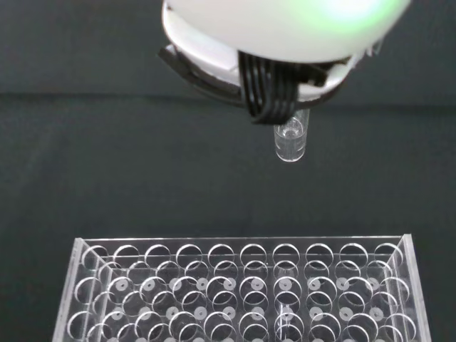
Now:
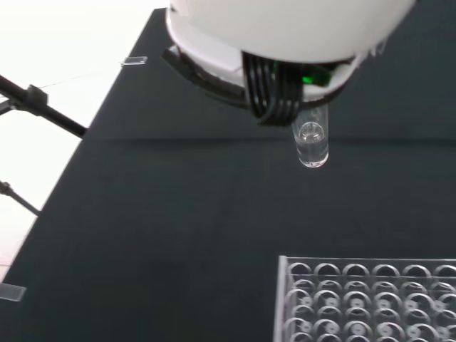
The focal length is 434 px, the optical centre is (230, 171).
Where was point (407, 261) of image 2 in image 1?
[212, 239]
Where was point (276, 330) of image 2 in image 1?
[55, 327]
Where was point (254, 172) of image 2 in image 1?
[82, 136]
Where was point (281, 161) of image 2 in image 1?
[115, 124]
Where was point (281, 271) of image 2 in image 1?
[74, 255]
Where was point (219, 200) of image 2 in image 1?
[37, 169]
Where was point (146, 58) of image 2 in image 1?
out of view
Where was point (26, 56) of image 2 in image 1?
out of view
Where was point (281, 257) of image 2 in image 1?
[76, 240]
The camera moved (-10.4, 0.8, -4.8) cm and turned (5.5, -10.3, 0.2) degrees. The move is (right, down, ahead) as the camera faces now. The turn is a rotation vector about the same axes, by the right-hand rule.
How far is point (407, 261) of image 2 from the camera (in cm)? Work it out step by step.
Match in image 1: (212, 239)
Lens distortion: small
Corrected for the turn = (212, 239) rotated by (-5.5, 10.3, -0.2) degrees = (291, 283)
Shift in x = 291 - 407 = -116 px
Pixels from centre = 291 - 230 = 61 px
Depth = (focal length * move right - pixels from centre * move ahead) / shift = (434 * (-10.4) - 61 * (-4.8)) / (-116) = (-4513.6 - (-292.8)) / (-116) = -4220.8 / (-116) = 36.4 cm
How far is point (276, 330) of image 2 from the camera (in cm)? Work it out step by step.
Match in image 1: (55, 327)
Lens distortion: small
Corrected for the turn = (55, 327) rotated by (-5.5, 10.3, -0.2) degrees = (136, 366)
Shift in x = 136 - 276 = -140 px
Pixels from centre = 136 - 230 = -94 px
Depth = (focal length * move right - pixels from centre * move ahead) / shift = (434 * (-10.4) - (-94) * (-4.8)) / (-140) = (-4513.6 - 451.2) / (-140) = -4964.8 / (-140) = 35.5 cm
